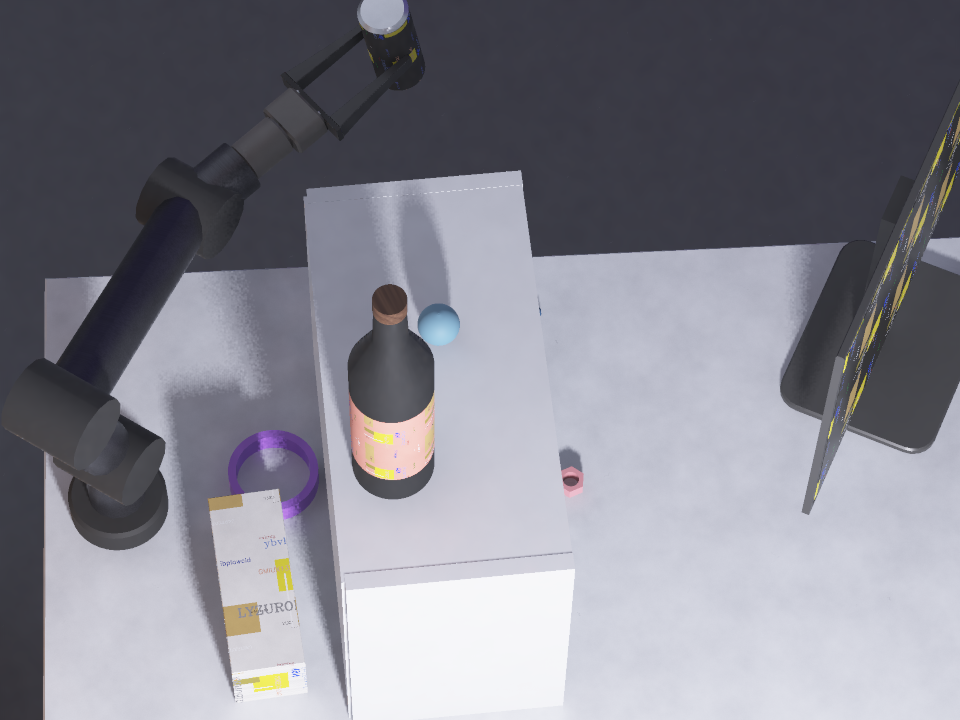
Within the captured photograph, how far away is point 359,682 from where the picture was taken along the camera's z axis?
3158 mm

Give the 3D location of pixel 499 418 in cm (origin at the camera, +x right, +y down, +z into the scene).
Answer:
(1.8, 5.4, 306.0)

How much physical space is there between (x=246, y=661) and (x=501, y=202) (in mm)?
509

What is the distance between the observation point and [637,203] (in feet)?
14.38

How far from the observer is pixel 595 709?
3.26m

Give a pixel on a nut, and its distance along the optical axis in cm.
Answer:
[577, 477], 337.4 cm

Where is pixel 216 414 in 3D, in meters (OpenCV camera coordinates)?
(-0.273, 0.056, 3.414)

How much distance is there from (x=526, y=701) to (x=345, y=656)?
0.22 meters

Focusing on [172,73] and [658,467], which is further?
[172,73]

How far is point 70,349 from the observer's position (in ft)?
10.25

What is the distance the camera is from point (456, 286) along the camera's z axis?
3.13m

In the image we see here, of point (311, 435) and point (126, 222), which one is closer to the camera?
point (311, 435)

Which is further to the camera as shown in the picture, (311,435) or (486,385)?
(311,435)

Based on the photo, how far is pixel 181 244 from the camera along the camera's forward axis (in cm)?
328.0

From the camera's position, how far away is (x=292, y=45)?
4.50m

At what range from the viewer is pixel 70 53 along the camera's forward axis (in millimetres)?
4486

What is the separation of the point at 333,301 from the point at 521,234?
194mm

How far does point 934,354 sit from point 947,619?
299mm
